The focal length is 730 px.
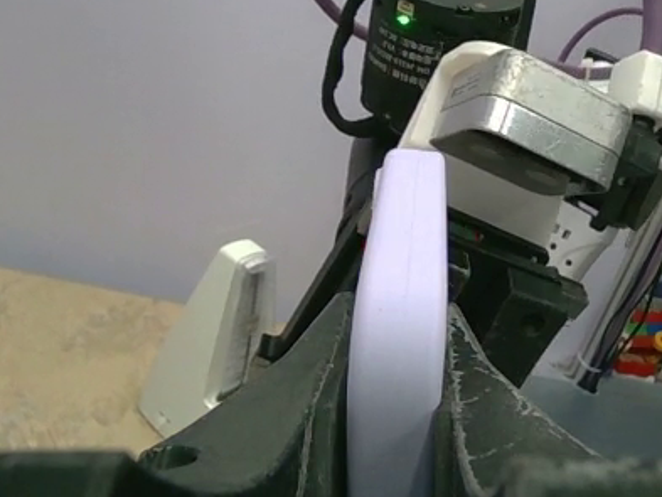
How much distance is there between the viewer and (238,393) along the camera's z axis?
0.322 ft

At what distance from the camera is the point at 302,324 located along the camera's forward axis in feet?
0.82

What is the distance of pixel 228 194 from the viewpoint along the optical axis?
867 millimetres

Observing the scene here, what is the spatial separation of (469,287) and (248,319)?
0.47 metres

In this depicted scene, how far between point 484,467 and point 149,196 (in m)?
0.83

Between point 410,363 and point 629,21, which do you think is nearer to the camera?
point 410,363

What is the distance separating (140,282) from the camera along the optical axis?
3.026 ft

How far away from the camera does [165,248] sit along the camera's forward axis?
0.90m

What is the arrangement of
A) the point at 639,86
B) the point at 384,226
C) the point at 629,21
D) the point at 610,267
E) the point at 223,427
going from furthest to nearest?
the point at 610,267, the point at 629,21, the point at 639,86, the point at 384,226, the point at 223,427

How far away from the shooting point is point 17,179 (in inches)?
33.93

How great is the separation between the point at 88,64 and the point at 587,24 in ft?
1.77

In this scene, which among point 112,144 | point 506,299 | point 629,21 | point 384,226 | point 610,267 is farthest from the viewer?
point 610,267

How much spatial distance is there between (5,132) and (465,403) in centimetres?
84.4

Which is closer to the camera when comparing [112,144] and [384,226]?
[384,226]

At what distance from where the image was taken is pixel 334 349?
11.2 centimetres

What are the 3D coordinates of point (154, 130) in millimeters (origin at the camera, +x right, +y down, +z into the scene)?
(-192, -132, 831)

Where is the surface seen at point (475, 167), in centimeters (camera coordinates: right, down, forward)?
(4.3, -2.4, 20.8)

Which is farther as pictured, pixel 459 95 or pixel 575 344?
pixel 575 344

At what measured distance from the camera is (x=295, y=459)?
7.5 cm

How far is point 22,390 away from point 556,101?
67.4 cm

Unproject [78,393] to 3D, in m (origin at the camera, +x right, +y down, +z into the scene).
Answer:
(-0.237, 0.136, 0.744)

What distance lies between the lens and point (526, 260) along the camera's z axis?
0.730ft

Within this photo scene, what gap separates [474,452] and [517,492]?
0.137 feet
